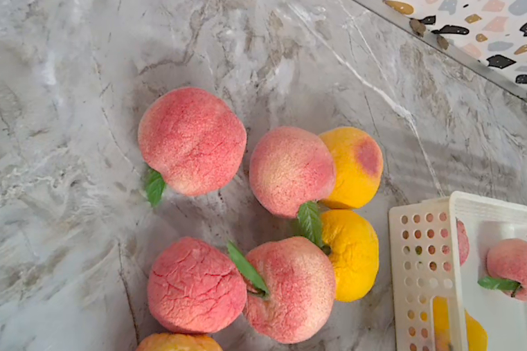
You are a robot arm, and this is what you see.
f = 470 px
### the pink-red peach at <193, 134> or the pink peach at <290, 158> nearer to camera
The pink-red peach is nearer.

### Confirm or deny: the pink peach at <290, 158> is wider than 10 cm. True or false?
false

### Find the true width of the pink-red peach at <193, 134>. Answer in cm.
Approximately 7.2 cm.

